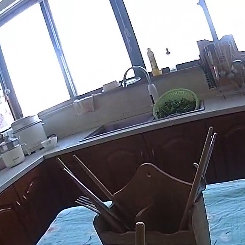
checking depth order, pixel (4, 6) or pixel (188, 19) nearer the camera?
pixel (188, 19)
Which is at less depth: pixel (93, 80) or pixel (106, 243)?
pixel (106, 243)
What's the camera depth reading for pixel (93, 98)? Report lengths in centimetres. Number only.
204
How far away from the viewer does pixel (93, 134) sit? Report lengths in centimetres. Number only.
180
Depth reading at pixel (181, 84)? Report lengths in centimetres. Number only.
181
